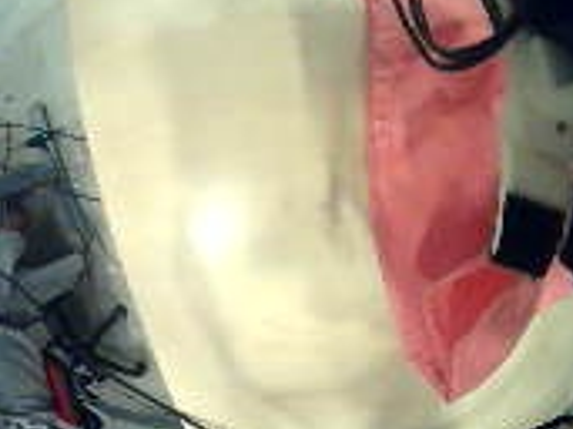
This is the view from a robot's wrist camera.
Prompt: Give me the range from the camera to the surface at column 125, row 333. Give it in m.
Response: Approximately 1.041 m.

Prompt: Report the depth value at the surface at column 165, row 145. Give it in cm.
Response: Approximately 13.5 cm.

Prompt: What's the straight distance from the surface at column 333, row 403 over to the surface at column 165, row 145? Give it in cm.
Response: Approximately 23.8 cm.

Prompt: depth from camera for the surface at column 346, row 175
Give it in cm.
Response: Approximately 14.2 cm.

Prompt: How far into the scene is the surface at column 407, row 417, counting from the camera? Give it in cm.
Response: Approximately 18.9 cm.

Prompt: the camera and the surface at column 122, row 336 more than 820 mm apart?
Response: Yes.

